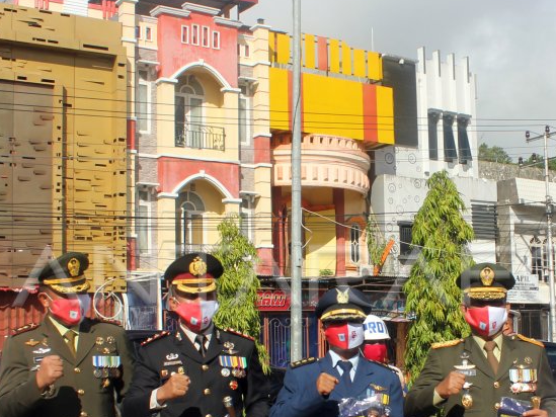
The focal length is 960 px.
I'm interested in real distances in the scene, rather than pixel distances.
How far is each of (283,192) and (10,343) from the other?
24.8 meters

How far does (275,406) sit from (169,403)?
579 mm

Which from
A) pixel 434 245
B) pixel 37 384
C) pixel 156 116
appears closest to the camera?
pixel 37 384

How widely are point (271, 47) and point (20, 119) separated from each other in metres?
9.24

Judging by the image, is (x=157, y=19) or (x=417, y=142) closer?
(x=157, y=19)

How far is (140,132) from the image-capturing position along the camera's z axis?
89.7ft

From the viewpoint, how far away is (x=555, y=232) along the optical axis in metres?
35.3

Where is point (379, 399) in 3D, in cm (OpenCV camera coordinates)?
(53, 100, 494)

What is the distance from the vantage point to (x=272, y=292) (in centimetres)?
2814

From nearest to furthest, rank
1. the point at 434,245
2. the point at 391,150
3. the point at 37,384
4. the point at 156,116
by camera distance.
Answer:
1. the point at 37,384
2. the point at 434,245
3. the point at 156,116
4. the point at 391,150

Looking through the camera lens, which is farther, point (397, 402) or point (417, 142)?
point (417, 142)

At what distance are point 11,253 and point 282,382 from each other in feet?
64.9

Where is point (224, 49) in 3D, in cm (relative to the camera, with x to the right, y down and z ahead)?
(-155, -470, 2909)

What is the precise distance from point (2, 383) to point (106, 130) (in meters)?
21.3

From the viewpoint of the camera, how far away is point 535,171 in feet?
129

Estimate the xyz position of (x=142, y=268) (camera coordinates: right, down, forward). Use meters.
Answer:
(-3.66, 1.65, 26.49)

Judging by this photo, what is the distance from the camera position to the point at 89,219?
25671 mm

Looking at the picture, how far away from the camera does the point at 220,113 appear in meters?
28.9

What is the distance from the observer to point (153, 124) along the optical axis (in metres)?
27.5

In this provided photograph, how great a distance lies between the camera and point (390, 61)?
33.8 m

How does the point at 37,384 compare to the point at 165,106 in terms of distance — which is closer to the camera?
the point at 37,384

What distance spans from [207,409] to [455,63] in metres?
31.6

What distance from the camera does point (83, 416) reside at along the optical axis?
5.48 m
